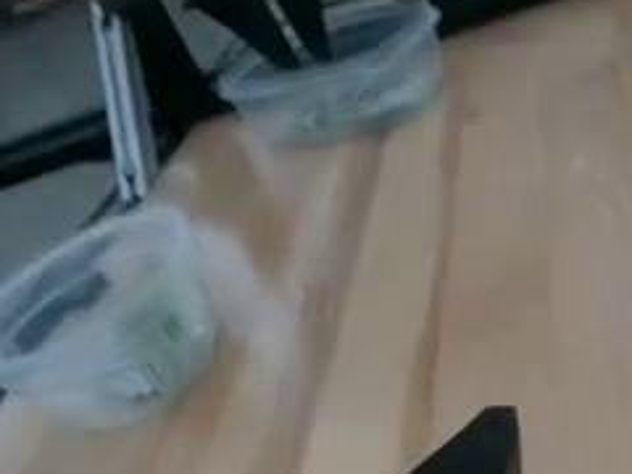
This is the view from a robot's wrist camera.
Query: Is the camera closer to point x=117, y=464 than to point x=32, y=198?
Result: yes
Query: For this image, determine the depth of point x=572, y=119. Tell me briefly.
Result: The depth is 17.1 in.
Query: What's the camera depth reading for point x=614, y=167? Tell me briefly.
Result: 14.8 in or so.
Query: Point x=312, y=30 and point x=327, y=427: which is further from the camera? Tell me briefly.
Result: I think point x=312, y=30.
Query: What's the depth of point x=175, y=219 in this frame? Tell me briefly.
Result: Around 15.3 in.
